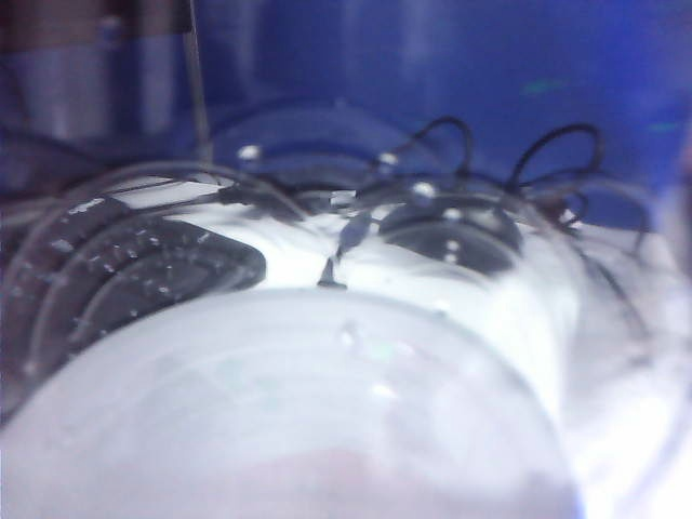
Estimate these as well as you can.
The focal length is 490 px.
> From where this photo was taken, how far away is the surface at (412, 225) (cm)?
35.8
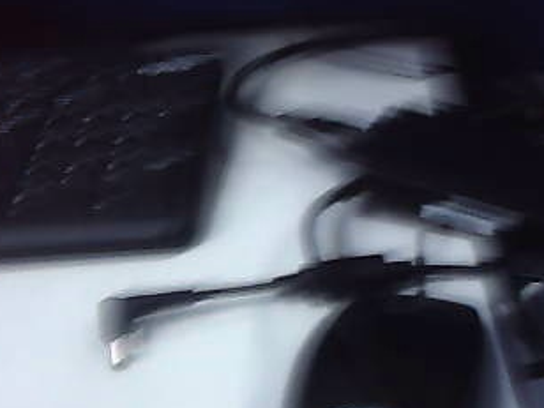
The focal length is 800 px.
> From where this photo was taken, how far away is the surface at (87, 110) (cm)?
43.8
